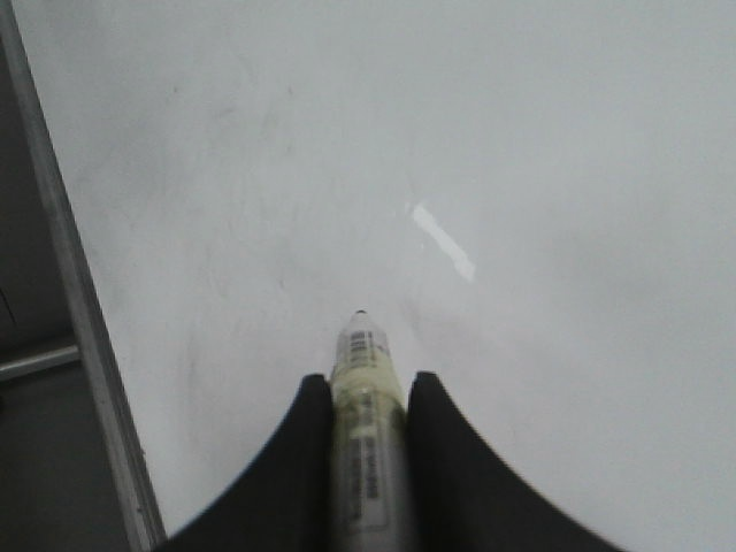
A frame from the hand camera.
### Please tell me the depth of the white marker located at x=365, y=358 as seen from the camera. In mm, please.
Approximately 107 millimeters.

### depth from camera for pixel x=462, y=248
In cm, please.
Approximately 22.2 centimeters.

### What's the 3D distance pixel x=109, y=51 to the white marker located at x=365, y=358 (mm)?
Approximately 365 millimeters.

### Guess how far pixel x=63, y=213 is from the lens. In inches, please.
Approximately 13.7 inches.

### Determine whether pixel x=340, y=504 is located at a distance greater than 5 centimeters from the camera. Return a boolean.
True

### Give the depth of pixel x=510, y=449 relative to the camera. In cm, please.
Approximately 19.2 centimeters.

